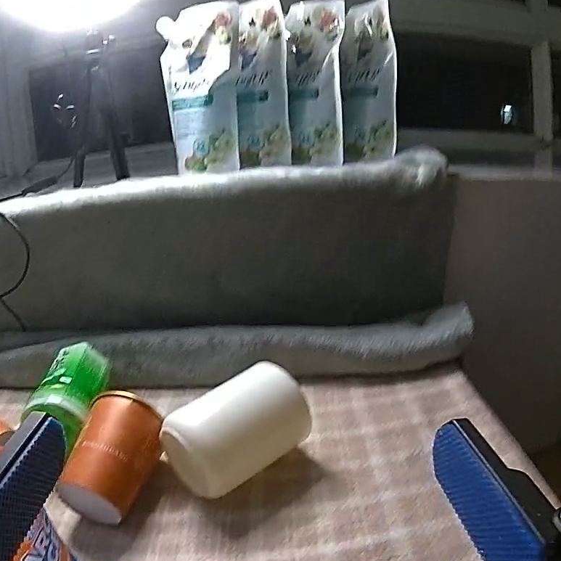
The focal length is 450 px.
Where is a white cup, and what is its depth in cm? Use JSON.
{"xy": [233, 431], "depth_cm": 29.0}
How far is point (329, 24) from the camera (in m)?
0.479
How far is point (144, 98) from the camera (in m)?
1.136
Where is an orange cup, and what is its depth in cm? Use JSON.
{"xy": [116, 454], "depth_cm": 28.5}
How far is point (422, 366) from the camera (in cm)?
41.7
